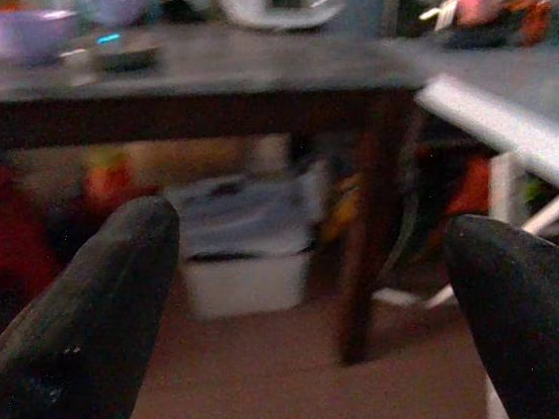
- Please identify which of the spot at pixel column 222, row 239 and the spot at pixel column 162, row 217 is nearest the camera. Tell me briefly.
- The spot at pixel column 162, row 217 is the nearer one.
- Tell me the distance from the viewpoint to the spot at pixel column 376, row 357. Tell me briefly.
- The depth is 100 cm.
- Has the spot at pixel column 473, row 326 got more than 3.8 cm of space between it and the camera? Write 1 for yes and 0 for no.
- 1
- What's the camera depth reading for the spot at pixel column 456, row 198? Tell me briefly.
- It's 107 cm away.
- Which is further off, the spot at pixel column 394, row 22 or the spot at pixel column 91, row 252? Tell me briefly.
- I'd go with the spot at pixel column 394, row 22.
- Let me check the distance from the spot at pixel column 91, row 252 to the spot at pixel column 394, row 22. Tell me briefly.
- Straight line: 110 cm.
